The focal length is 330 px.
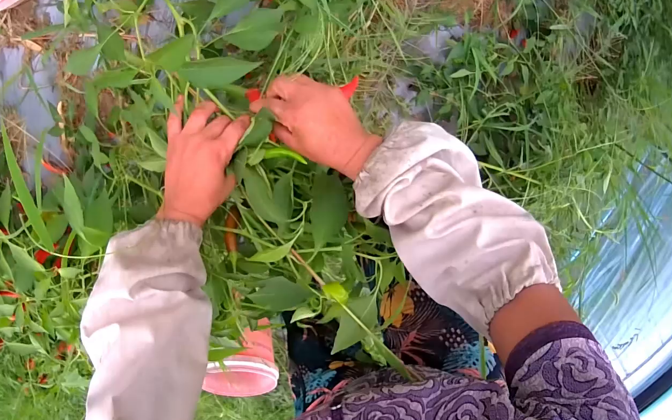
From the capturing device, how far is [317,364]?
0.587m

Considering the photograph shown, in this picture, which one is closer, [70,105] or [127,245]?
[127,245]

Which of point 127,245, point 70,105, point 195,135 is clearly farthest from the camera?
point 70,105

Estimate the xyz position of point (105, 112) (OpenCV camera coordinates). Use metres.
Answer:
(-0.532, -0.233, 0.615)

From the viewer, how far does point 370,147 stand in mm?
360

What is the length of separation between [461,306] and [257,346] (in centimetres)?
91.5

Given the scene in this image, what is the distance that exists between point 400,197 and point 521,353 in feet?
0.642

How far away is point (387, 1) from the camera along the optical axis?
0.663 metres

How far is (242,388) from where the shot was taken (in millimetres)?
1145

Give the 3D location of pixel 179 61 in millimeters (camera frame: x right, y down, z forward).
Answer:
(-131, -130, 242)

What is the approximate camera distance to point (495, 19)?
0.670m

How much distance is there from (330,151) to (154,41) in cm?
51.2

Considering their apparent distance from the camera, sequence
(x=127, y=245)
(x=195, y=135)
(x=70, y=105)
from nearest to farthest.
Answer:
1. (x=127, y=245)
2. (x=195, y=135)
3. (x=70, y=105)

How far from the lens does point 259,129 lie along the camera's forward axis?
35.8cm

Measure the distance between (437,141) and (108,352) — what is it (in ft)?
1.262

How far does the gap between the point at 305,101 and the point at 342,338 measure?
0.898 feet

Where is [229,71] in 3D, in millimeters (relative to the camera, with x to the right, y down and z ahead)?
(-93, -126, 270)

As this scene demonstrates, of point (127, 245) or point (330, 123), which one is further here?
point (330, 123)

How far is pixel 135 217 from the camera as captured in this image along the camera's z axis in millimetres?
428

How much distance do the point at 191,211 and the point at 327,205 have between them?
0.159 meters

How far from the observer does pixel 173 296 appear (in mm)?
286

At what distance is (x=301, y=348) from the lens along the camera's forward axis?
0.633 metres
